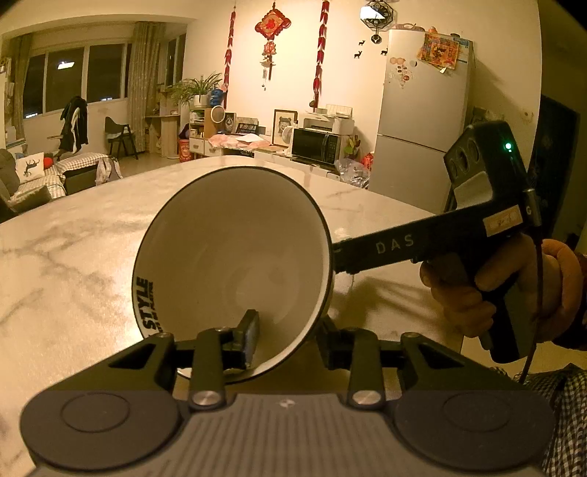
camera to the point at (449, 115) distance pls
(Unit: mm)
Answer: 2313mm or so.
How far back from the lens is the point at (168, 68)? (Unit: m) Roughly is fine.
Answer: Estimated at 3.47m.
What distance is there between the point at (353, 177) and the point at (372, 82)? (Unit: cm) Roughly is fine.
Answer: ~137cm
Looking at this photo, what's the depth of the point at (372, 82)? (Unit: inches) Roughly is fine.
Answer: 108in from the camera.
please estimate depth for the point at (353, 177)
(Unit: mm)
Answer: Estimated at 2767mm.
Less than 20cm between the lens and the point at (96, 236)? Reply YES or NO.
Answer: NO
